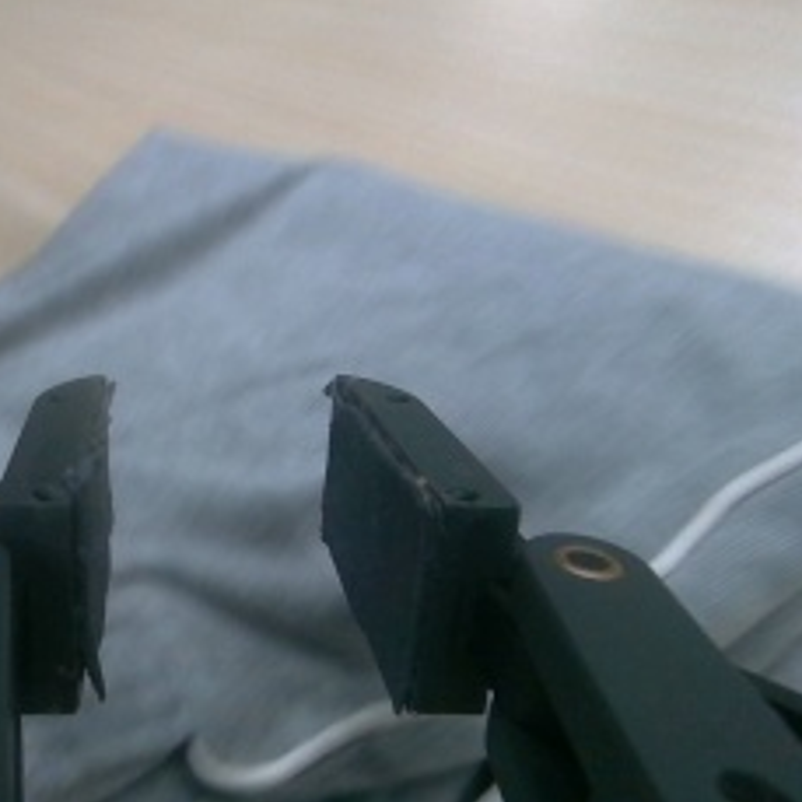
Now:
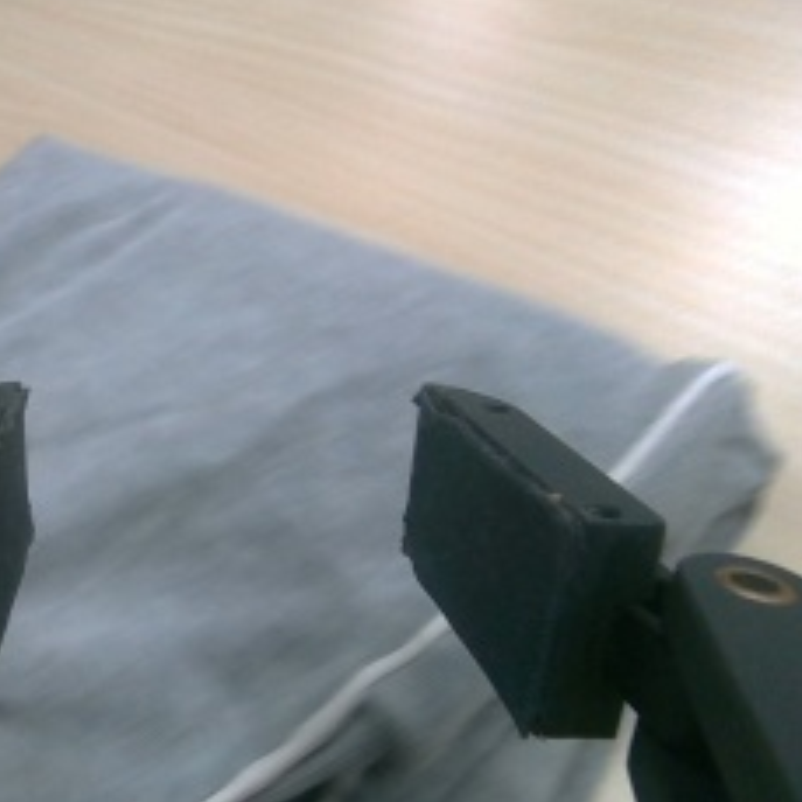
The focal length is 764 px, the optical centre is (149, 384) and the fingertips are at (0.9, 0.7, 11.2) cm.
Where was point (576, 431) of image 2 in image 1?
[790, 388]
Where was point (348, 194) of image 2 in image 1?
[477, 167]
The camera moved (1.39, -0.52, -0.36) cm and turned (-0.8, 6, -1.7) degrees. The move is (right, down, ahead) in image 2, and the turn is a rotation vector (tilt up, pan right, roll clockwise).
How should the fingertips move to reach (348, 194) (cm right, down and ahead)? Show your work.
In image 1: (477, 167)
Lens distortion: small
Corrected for the turn = (477, 167) rotated by (0.8, -6, 1.7) degrees = (393, 172)
Parallax in x = 393 - 348 = 45 px
Pixels from centre = 393 - 149 = 244 px
Depth = (focal length * move right - pixels from centre * move ahead) / parallax = (764 * 1.39 - 244 * (-0.36)) / 45 = (1061.96 - (-87.84)) / 45 = 1149.8 / 45 = 25.6 cm
Right of the camera = (x - centre x) * depth / focal length = (348 - 149) * 25.6 / 764 = 6.7 cm
Down from the camera = (y - centre y) * depth / focal length = (194 - 384) * 25.6 / 764 = -6.4 cm
Offset = (right, down, depth) - fingertips = (6.7, -6.4, 25.6) - (0.9, 0.7, 11.2) = (5.8, -7.1, 14.4) cm
Between the fingers? no
